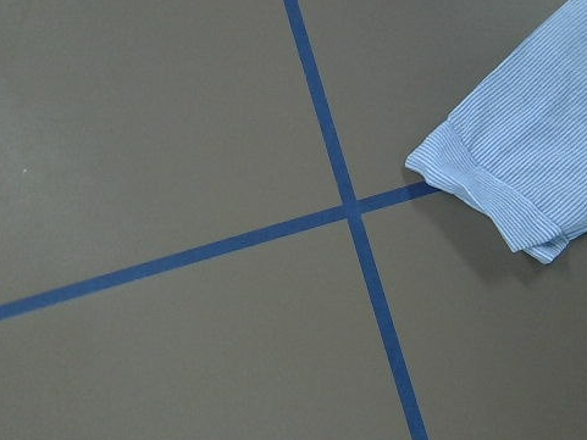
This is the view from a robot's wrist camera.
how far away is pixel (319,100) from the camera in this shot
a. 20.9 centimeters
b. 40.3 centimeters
b
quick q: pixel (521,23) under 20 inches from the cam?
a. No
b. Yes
b
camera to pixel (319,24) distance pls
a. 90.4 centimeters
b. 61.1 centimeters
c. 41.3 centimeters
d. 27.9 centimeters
c
